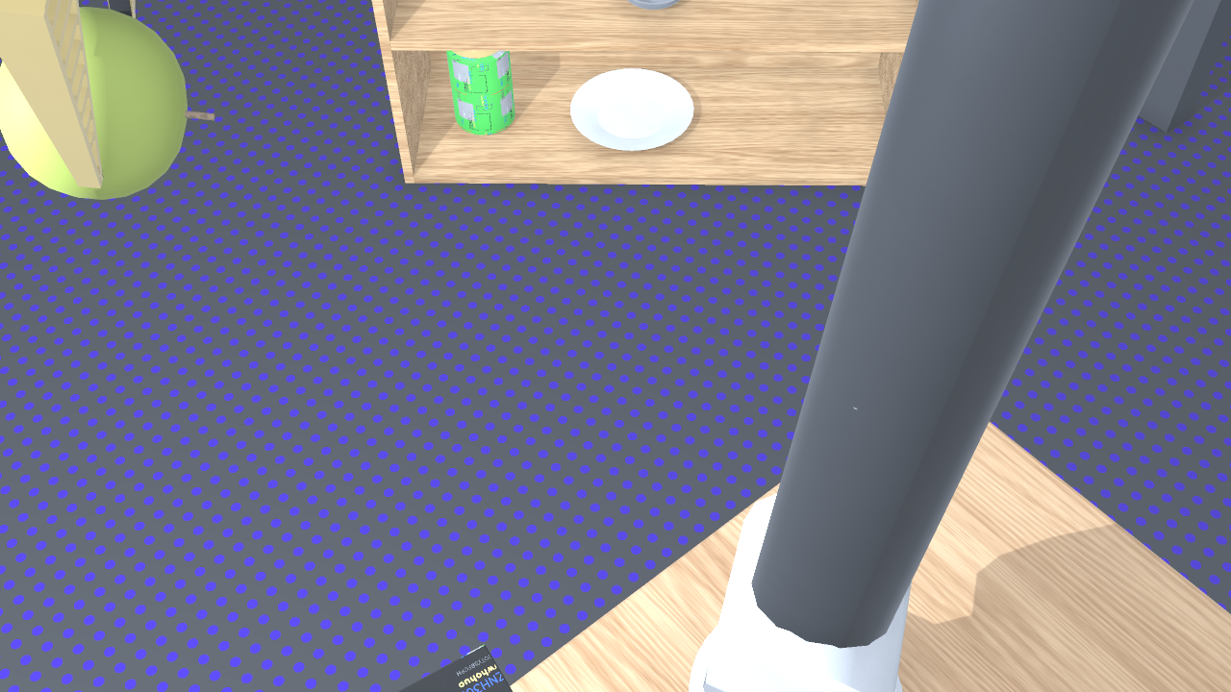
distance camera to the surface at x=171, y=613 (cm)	144
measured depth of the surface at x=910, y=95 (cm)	36
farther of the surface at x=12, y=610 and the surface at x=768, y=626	surface at x=12, y=610
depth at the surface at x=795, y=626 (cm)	58
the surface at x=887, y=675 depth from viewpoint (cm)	59
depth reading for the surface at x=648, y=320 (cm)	169
